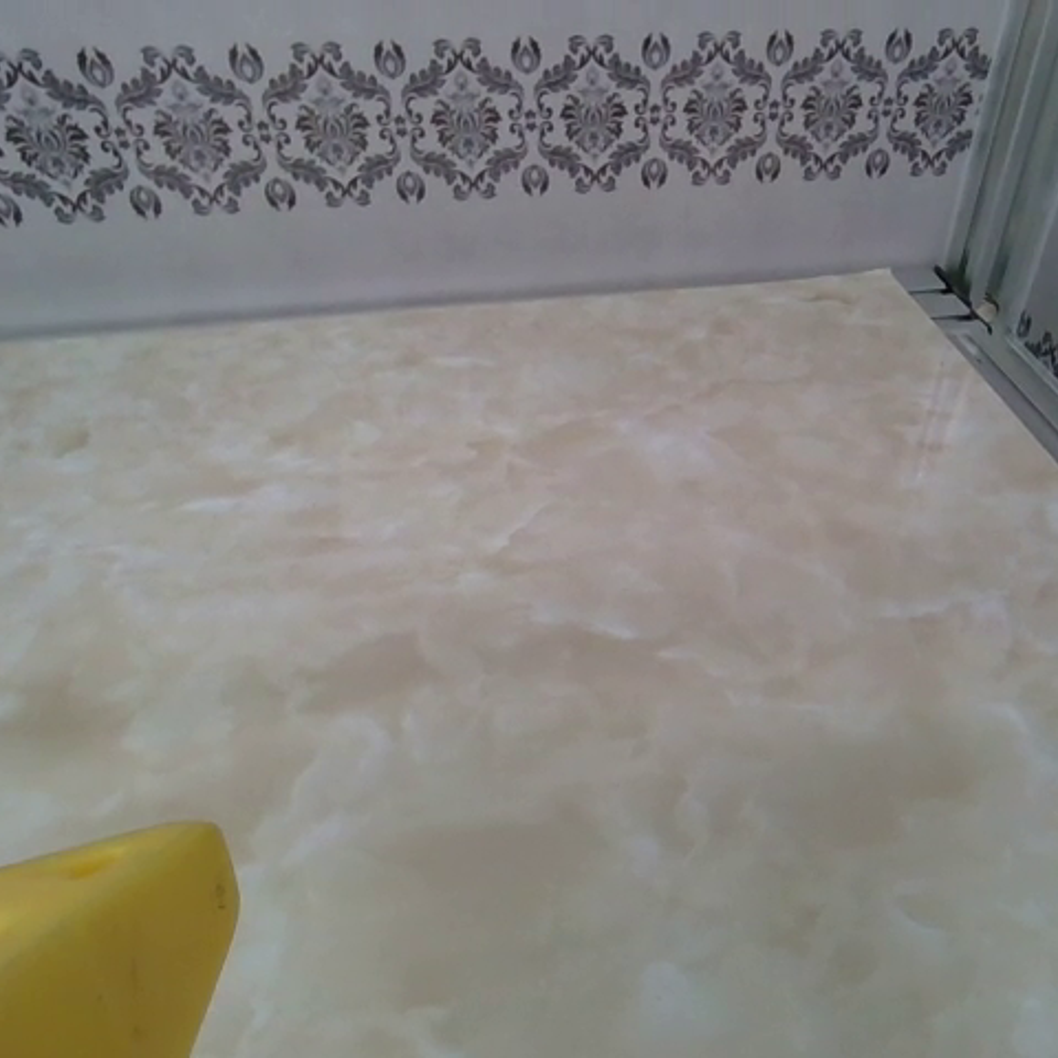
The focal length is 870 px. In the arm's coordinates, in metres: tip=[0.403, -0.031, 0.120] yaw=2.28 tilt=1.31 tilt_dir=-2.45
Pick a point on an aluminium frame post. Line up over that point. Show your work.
Aluminium frame post: pixel (1021, 155)
Going straight down, the gripper lands: below the image
Offset right in the image ≈ 0.183 m
Offset up in the image ≈ 0.395 m
Image right, in the arm's axes = (cos(yaw), sin(yaw)) = (cos(2.28), sin(2.28)) = (-0.651, 0.759)
Image up, in the arm's axes = (-sin(yaw), cos(yaw)) = (-0.759, -0.651)
Move = offset right × image right + offset up × image up = 0.183 × (-0.651, 0.759) + 0.395 × (-0.759, -0.651) = (-0.419, -0.118) m
Target = tip + move = (0.403, -0.031) + (-0.419, -0.118) = (-0.016, -0.149) m
Length of the move = √((-0.419)² + (-0.118)²) = 0.435 m
Lined up before the move (within 0.02 m)? 0.435 ≥ 0.02, so no
